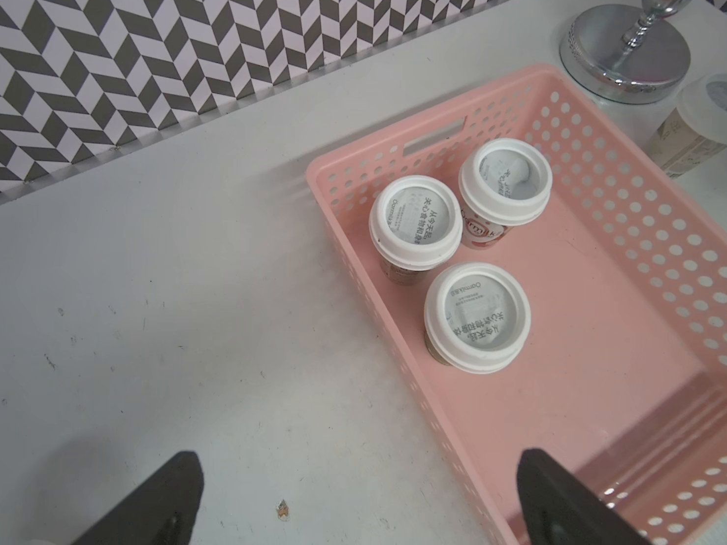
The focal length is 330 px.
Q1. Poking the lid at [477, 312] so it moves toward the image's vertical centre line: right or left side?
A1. right

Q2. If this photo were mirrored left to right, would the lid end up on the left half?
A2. yes

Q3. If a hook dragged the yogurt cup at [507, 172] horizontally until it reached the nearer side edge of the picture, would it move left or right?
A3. right

